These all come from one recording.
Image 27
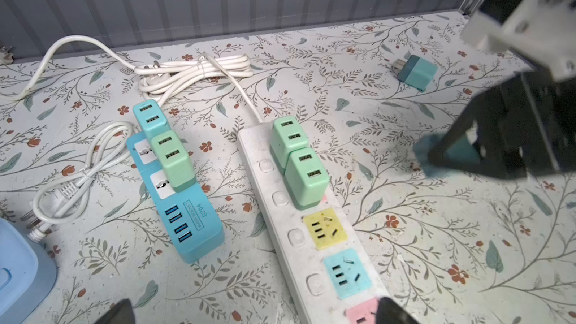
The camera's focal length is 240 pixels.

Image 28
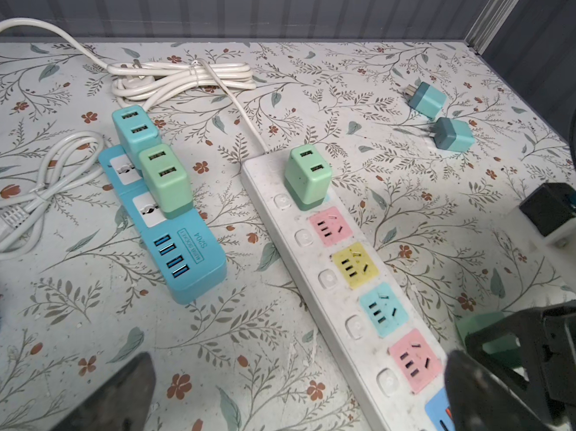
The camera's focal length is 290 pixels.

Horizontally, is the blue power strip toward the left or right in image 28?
left
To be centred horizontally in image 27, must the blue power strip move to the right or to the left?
right
